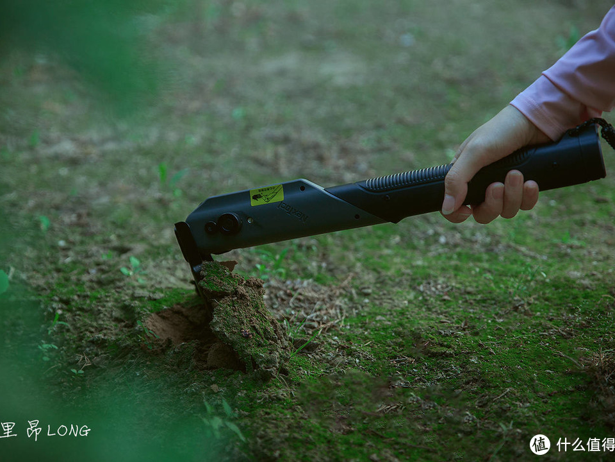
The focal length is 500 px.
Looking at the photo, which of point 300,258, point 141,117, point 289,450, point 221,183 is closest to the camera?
point 289,450

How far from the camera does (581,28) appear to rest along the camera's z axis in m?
4.86

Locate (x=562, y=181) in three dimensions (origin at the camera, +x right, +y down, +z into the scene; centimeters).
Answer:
(81, -16, 162)

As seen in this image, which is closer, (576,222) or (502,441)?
(502,441)

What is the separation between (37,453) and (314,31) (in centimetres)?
475

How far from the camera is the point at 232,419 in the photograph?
153cm

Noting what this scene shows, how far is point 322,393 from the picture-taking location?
1.63 m

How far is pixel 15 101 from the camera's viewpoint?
3.98 m

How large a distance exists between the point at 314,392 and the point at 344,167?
1958 millimetres

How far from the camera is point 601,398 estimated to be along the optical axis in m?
1.52

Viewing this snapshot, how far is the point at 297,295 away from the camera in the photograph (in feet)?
7.36

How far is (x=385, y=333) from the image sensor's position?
76.9 inches

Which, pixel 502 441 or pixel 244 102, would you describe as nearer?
pixel 502 441

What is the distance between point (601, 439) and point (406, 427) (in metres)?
0.53

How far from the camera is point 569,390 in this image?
1.60 metres

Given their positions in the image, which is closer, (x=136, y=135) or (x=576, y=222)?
(x=576, y=222)

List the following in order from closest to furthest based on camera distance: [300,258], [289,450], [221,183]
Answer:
[289,450], [300,258], [221,183]

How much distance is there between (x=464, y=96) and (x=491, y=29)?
149 cm

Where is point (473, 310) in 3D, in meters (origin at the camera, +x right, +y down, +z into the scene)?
(0.67, 0.32, 2.06)

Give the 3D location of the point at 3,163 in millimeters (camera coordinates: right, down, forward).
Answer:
(-2009, -443, 3260)

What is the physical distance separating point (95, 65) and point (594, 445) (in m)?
1.78

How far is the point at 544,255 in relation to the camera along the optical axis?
2.45 m

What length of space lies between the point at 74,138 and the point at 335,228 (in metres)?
2.69
